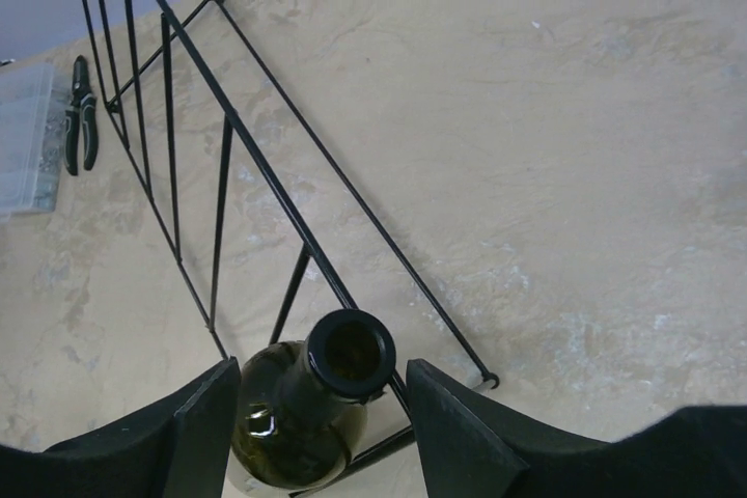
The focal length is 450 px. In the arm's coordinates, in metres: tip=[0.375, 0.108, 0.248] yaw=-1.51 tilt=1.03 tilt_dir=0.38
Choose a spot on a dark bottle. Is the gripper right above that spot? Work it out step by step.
Dark bottle: pixel (313, 378)
Where the gripper would land: (322, 365)
Gap right in the picture ≈ 0.000 m
Gap up in the picture ≈ -0.003 m
Picture right, in the arm's axes = (cos(yaw), sin(yaw)) = (cos(-1.51), sin(-1.51)) = (0.061, -0.998)
Picture up, in the arm's axes = (-sin(yaw), cos(yaw)) = (0.998, 0.061)
Move = gap right · picture right + gap up · picture up = 0.000 · (0.061, -0.998) + (-0.003) · (0.998, 0.061) = (-0.003, 0.000) m
Goal = tip + move = (0.375, 0.108) + (-0.003, 0.000) = (0.372, 0.108) m
Length of the move = √((-0.003)² + 0.000²) = 0.003 m
Lined up (within 0.02 m)? 0.003 < 0.02, so yes
